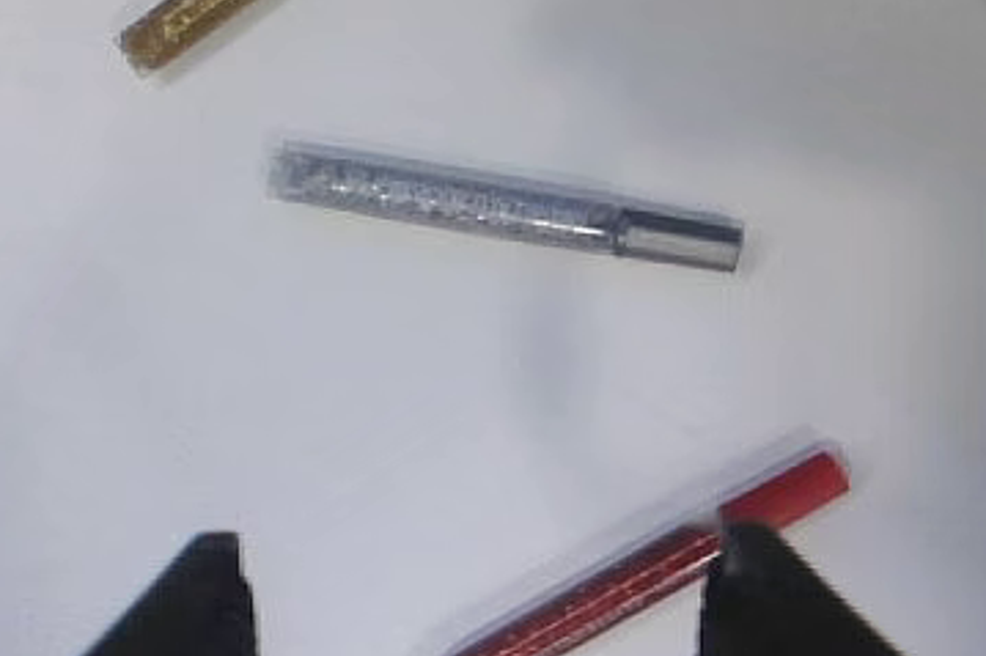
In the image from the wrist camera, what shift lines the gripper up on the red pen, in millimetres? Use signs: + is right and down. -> [47, 143]
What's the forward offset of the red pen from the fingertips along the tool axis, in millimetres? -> 187
